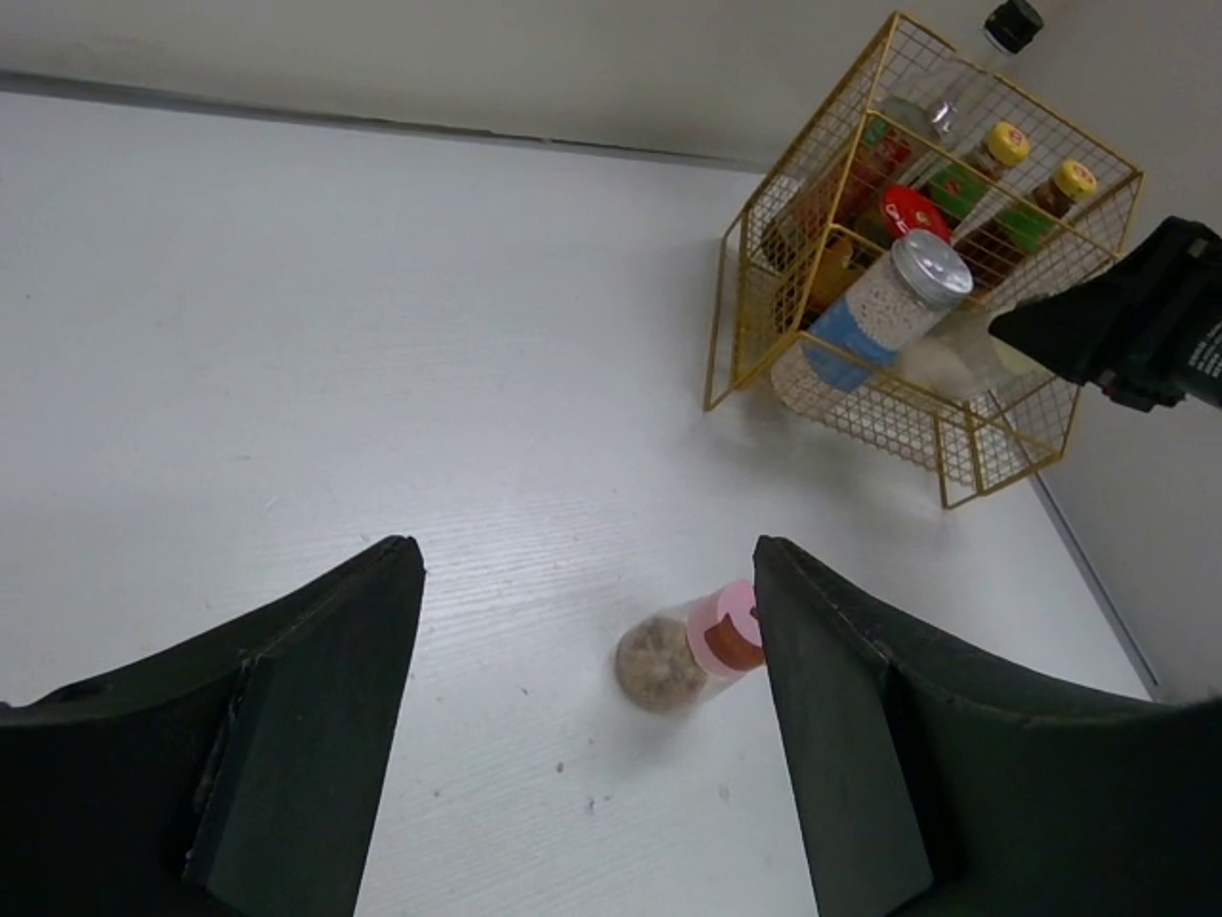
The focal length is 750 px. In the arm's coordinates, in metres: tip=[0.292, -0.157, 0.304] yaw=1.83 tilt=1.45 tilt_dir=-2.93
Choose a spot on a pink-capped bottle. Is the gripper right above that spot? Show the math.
Pink-capped bottle: at (711, 644)
Going straight down, the gripper lands at: (369, 778)
Error right in the image ≈ 0.151 m
Error up in the image ≈ 0.063 m
Image right, in the arm's axes = (cos(yaw), sin(yaw)) = (cos(1.83), sin(1.83)) = (-0.256, 0.967)
Image up, in the arm's axes = (-sin(yaw), cos(yaw)) = (-0.967, -0.256)
Move = error right × image right + error up × image up = 0.151 × (-0.256, 0.967) + 0.063 × (-0.967, -0.256) = (-0.100, 0.130) m
Target = tip + move = (0.292, -0.157) + (-0.100, 0.130) = (0.192, -0.027) m
Distance to move = √((-0.100)² + 0.130²) = 0.164 m
Lined up (within 0.02 m)? 0.164 ≥ 0.02, so no
